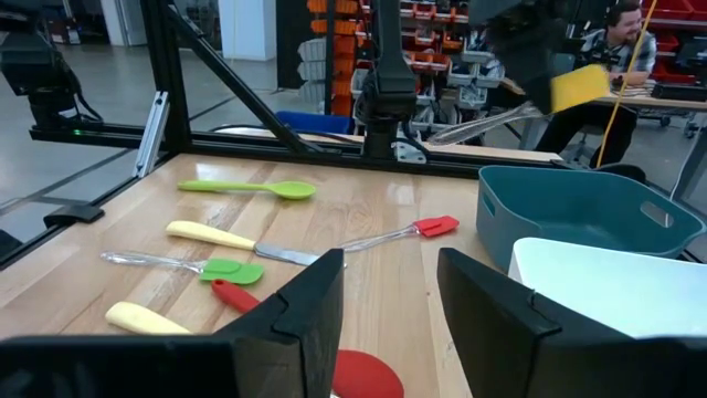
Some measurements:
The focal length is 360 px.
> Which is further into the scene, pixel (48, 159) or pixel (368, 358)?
pixel (48, 159)
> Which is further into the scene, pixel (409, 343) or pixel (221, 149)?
pixel (221, 149)
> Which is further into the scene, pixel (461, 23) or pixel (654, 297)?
pixel (461, 23)
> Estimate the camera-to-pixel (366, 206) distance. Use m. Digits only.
0.513
